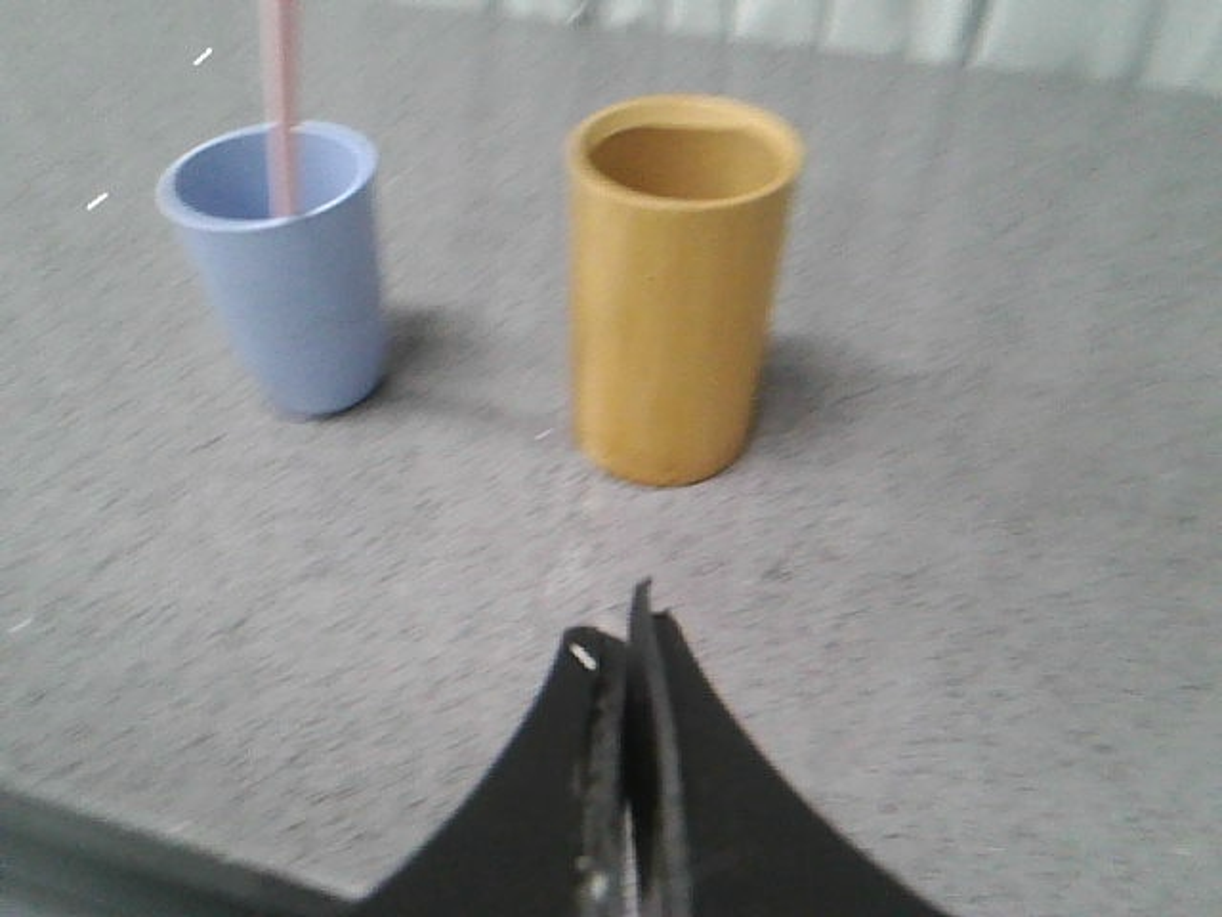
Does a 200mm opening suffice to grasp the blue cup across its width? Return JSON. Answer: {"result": true}
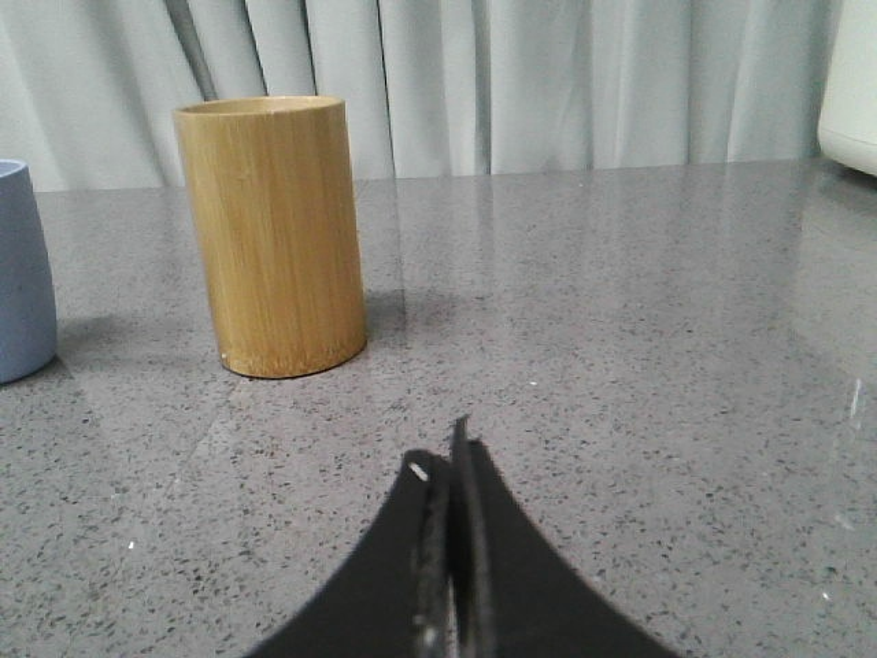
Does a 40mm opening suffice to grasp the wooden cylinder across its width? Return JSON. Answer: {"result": false}
